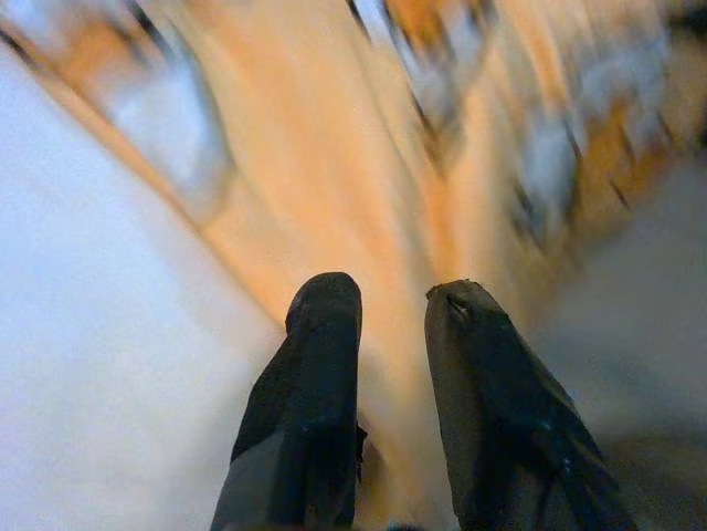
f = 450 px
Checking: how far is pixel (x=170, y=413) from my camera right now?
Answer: 0.19 metres
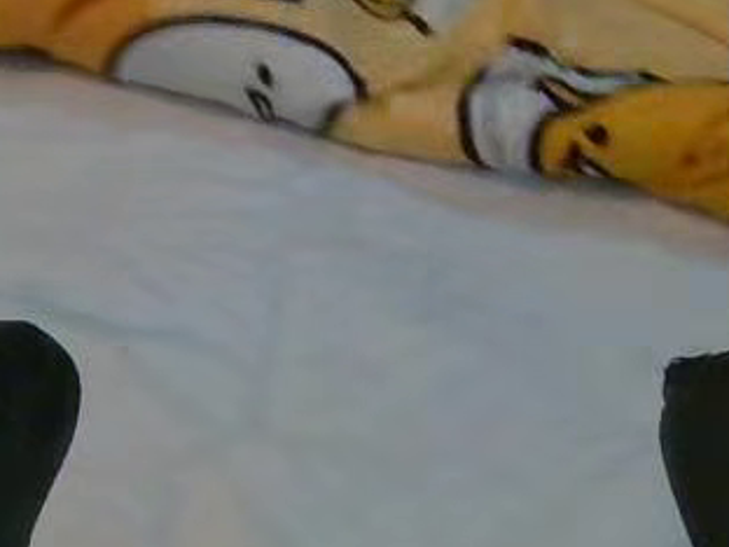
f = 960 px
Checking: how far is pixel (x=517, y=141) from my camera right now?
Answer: 0.40 metres
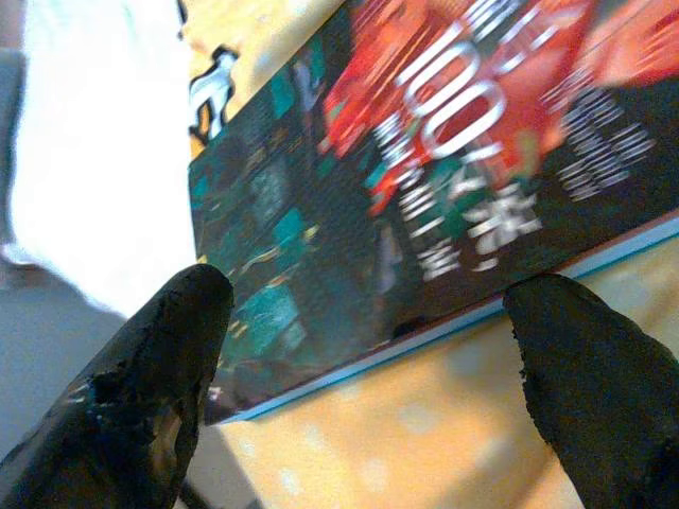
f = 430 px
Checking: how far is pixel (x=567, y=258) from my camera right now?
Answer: 0.09 metres
